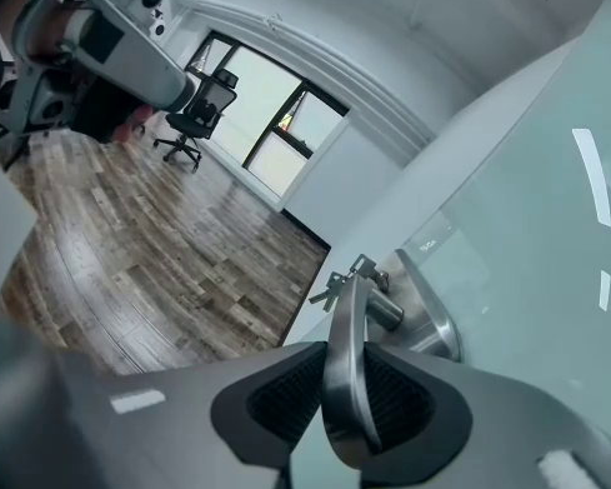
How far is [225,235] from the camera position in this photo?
1659 mm

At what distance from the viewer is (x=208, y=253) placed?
1399 mm

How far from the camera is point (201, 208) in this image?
5.630 feet

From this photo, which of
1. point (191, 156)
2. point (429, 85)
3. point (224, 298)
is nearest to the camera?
point (224, 298)

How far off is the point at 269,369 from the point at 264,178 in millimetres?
2904

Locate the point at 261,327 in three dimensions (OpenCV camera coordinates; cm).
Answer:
(-30.5, 54.4, 120.7)

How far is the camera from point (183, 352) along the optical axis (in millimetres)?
821

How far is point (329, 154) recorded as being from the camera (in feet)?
7.210

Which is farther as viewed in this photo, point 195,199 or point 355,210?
point 355,210

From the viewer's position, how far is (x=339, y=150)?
84.51 inches

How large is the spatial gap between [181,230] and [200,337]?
83.4 centimetres

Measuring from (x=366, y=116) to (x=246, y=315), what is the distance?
231.0 centimetres

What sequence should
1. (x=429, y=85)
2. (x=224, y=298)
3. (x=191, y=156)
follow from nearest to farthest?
(x=224, y=298) → (x=429, y=85) → (x=191, y=156)

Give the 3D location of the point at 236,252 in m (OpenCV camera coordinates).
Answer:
(-0.585, 0.061, 1.601)

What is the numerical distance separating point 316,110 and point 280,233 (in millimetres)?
1726

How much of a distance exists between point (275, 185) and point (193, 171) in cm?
110.5

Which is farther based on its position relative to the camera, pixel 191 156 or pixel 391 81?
pixel 191 156

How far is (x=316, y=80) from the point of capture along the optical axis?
195.4 centimetres

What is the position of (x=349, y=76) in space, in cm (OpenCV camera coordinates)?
(40.6, -192.6, 170.6)

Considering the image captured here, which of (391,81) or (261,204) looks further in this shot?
(261,204)

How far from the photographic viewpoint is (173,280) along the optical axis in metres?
1.071

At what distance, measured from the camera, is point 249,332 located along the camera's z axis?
112.7cm

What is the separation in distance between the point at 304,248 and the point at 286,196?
29.13 inches
